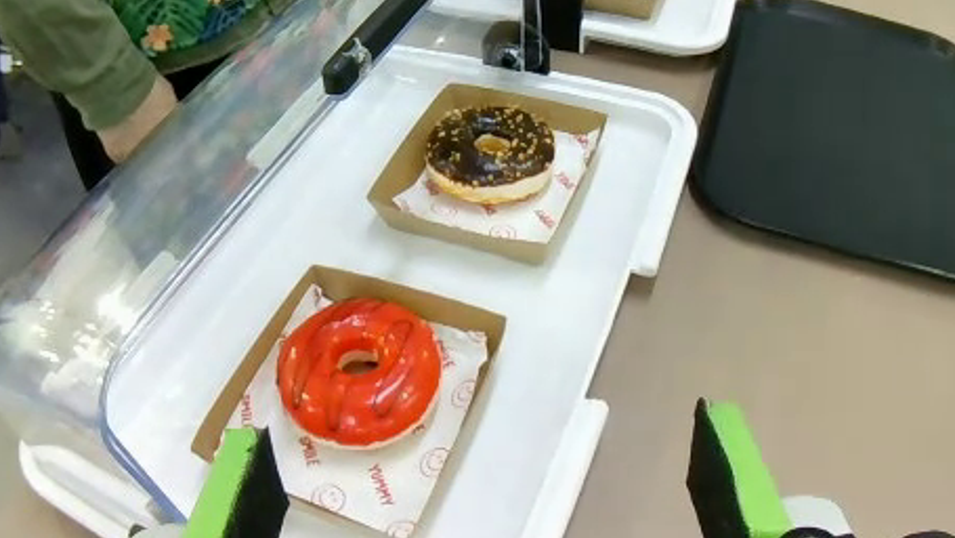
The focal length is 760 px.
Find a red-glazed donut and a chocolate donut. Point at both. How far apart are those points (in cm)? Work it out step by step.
Red-glazed donut: at (357, 366), depth ≈ 43.2 cm
Chocolate donut: at (490, 152), depth ≈ 55.2 cm
Difference across the image ≈ 15.7 cm
Depth difference = 55.2 - 43.2 = 12.0 cm
Straight-line distance = sqrt(difference across the image^2 + depth difference^2) = sqrt(15.7^2 + 12.0^2) = 19.8 cm
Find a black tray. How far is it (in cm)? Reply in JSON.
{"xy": [849, 139], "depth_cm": 56.1}
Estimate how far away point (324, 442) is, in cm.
40.0
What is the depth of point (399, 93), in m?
0.644
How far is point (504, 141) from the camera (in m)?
0.559
